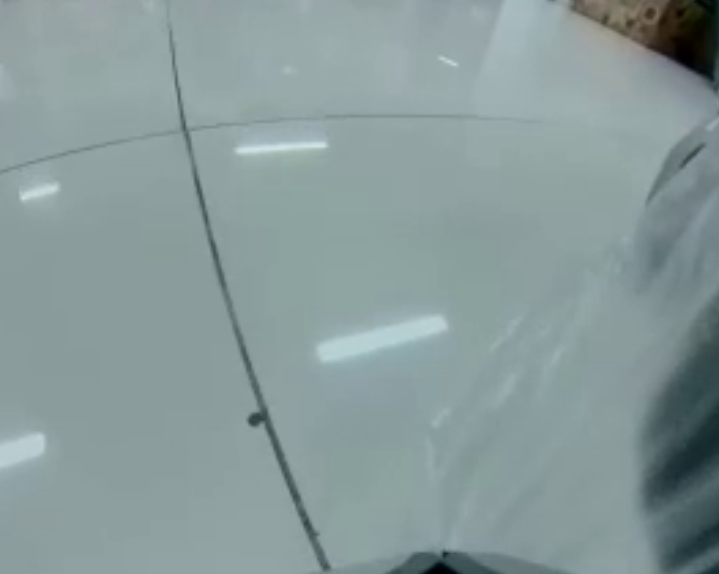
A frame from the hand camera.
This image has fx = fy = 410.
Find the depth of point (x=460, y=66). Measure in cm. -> Estimated at 49.8 centimeters.
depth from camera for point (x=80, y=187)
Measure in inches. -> I'd estimate 9.3 inches.
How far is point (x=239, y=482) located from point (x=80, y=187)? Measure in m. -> Estimated: 0.209 meters.
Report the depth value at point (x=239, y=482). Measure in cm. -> That's 12.6 centimeters.
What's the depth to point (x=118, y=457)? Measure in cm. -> I'd estimate 12.7 centimeters.
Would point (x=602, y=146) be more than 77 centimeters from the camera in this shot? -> No.
